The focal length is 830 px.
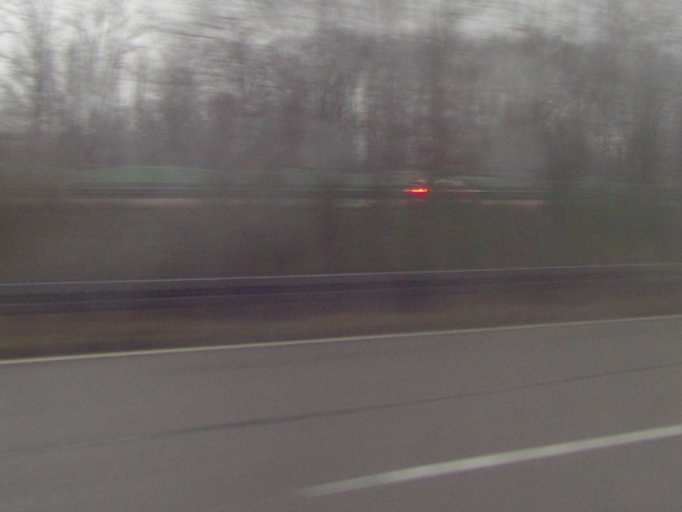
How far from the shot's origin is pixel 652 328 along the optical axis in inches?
401

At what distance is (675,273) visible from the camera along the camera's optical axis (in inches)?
531

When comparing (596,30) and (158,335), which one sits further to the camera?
(596,30)

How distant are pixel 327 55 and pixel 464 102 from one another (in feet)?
15.2

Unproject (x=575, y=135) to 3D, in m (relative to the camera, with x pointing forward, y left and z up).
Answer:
(25.80, -7.01, 3.52)

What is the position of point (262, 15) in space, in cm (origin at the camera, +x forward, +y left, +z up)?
(2101, 204, 593)

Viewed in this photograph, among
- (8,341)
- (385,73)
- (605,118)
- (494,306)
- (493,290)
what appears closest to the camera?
(8,341)

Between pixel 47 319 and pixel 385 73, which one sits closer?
pixel 47 319

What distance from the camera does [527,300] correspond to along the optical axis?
11.2 metres

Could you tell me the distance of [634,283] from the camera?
45.2 feet

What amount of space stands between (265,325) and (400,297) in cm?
250

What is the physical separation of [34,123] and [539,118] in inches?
595

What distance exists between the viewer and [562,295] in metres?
12.8

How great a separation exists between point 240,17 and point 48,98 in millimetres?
5292

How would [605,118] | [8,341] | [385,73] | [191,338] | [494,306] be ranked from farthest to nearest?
[605,118] → [385,73] → [494,306] → [191,338] → [8,341]

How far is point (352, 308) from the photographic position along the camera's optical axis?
10.6m

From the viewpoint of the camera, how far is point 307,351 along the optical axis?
8051 millimetres

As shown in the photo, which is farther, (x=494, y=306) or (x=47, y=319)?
(x=494, y=306)

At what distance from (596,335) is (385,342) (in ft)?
8.73

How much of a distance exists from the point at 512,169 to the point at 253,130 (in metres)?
7.20

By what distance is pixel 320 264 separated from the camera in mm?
10495

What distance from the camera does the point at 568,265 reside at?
487 inches

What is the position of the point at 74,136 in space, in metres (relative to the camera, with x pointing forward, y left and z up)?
(20.44, 6.77, 2.90)
